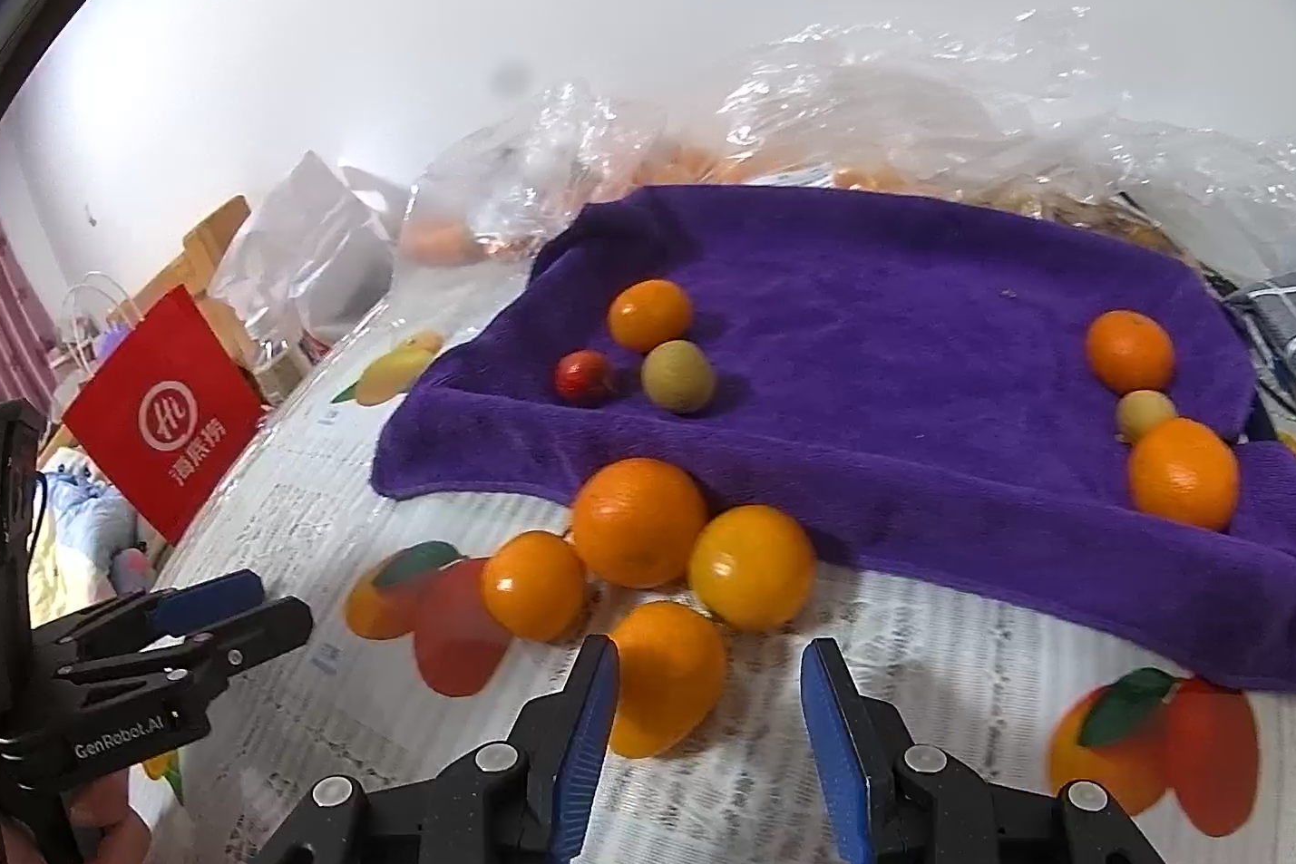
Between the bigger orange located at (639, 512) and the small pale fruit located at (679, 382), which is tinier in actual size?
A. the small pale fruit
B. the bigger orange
A.

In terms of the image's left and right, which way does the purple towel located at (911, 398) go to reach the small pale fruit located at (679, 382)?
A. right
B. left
B.

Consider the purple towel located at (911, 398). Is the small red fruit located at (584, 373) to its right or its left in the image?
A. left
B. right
A.

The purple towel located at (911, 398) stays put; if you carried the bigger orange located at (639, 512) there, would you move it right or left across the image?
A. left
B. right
B.

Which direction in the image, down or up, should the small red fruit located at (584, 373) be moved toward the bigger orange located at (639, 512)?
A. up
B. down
B.

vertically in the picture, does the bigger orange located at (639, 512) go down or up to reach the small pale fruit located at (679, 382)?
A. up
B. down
A.

